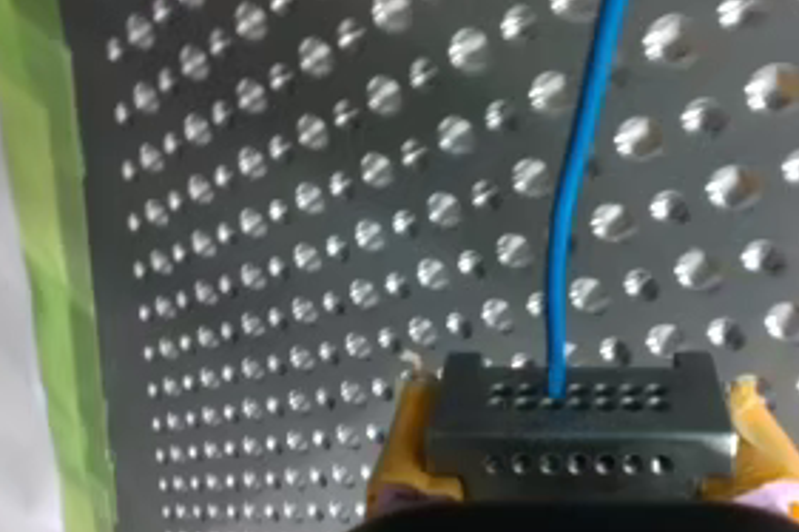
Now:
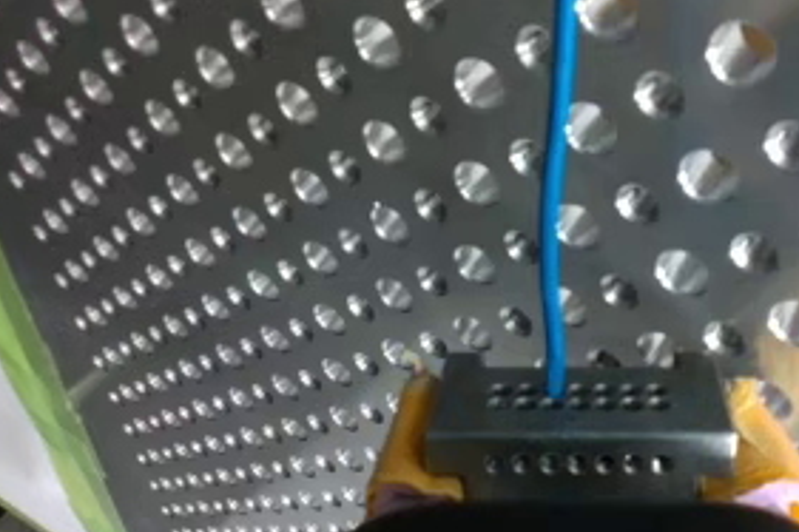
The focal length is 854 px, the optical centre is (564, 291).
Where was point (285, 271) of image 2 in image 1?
[329, 301]
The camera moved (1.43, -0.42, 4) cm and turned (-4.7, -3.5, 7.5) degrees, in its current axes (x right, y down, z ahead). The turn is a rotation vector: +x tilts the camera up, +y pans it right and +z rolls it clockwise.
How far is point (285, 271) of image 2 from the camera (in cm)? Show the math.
In image 1: (329, 301)
Lens distortion: small
Without the rotation = (329, 301) rotated by (4.7, 3.5, -7.5) degrees = (383, 258)
Shift in x = 383 - 285 = 98 px
Pixels from centre = 383 - 564 = -181 px
Depth = (focal length * move right - pixels from centre * move ahead) / shift = (854 * 1.43 - (-181) * 4) / 98 = (1221.22 - (-724)) / 98 = 1945.22 / 98 = 19.8 cm
